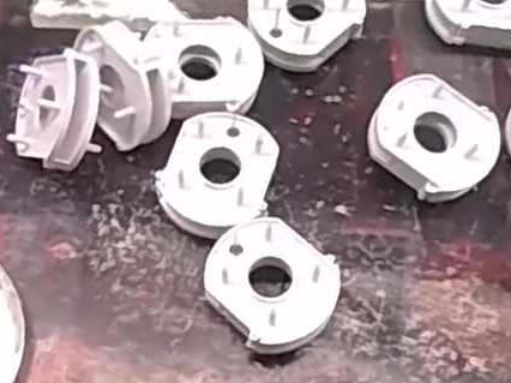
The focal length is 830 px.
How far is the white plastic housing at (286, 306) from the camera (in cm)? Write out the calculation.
Edges: (211, 247), (325, 328)
True span: about 7.6 cm
Apparent span = sqrt((325 - 211)^2 + (328 - 247)^2) = 140 px
Depth = focal length * true span / apparent span = 830 * 7.6 / 140 = 45.1 cm
